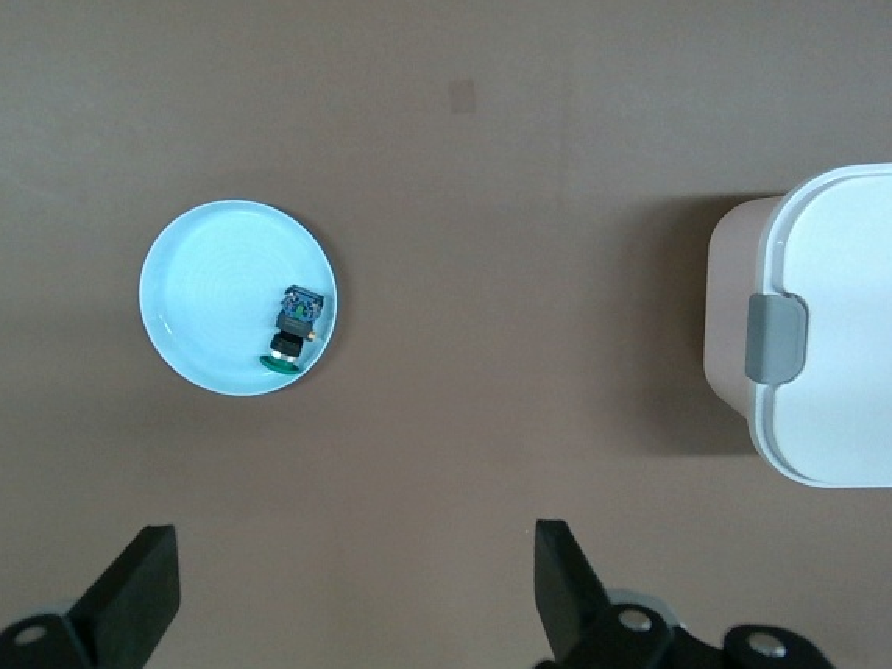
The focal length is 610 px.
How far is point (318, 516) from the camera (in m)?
0.610
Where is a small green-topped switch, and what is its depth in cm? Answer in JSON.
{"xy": [297, 326], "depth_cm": 55.1}
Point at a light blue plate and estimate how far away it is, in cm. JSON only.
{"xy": [212, 290], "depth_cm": 57.3}
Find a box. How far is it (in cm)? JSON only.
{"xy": [845, 329], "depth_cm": 42.0}
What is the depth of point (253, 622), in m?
0.631
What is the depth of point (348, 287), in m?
0.573
